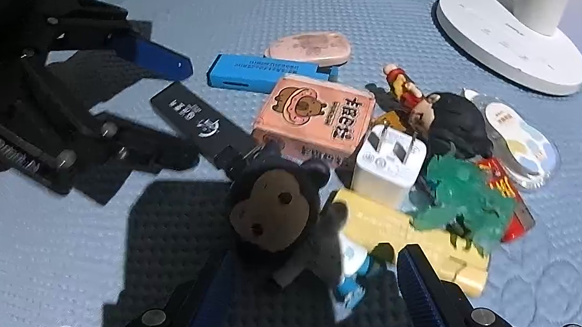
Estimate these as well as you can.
Looking at the image, the dark bear doll is positioned relative to the white plug in this vertical direction: down.
For the dark bear doll to get to the green toy, it must be dragged across the image to the right.
The photo shows the dark bear doll, relative to the white plug, on the left.
direction to move the yellow block at (385, 223) to reach the dark bear doll, left or right: left
